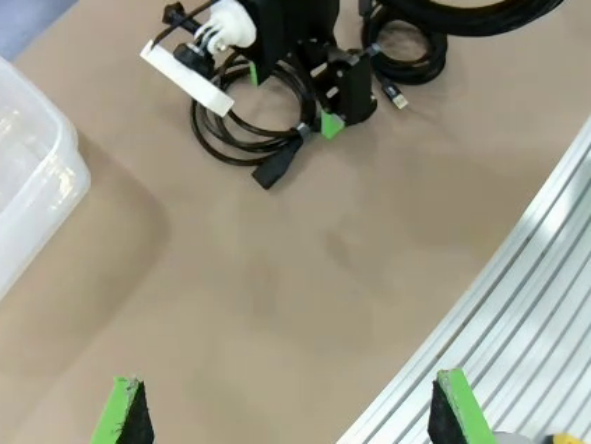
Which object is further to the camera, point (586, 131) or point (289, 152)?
point (586, 131)

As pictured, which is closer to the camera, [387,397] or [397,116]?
[397,116]

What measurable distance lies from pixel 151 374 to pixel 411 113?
1.257ft

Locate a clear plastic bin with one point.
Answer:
[56, 136]

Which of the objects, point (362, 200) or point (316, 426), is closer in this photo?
point (316, 426)

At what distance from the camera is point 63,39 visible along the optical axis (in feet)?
1.895

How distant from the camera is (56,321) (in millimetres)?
476

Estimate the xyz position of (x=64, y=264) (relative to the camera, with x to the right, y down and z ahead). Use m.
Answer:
(-0.241, 0.042, 0.493)

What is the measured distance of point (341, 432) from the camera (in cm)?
44.5

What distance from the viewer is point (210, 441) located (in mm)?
442

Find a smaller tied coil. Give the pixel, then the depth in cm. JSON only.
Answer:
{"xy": [404, 50], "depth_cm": 56.1}

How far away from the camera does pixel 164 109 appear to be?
542 mm

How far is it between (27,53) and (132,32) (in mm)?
148

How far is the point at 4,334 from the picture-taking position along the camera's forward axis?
0.472 metres

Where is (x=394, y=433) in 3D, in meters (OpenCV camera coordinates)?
(0.123, 0.258, 0.576)

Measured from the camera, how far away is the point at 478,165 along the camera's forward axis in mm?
519

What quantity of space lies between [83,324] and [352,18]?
45.8 centimetres

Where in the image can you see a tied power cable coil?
(220, 136)

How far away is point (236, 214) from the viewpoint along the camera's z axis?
506 millimetres

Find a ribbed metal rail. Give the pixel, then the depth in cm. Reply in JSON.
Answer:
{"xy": [544, 331], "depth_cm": 61.0}

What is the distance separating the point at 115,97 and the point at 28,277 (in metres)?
0.225
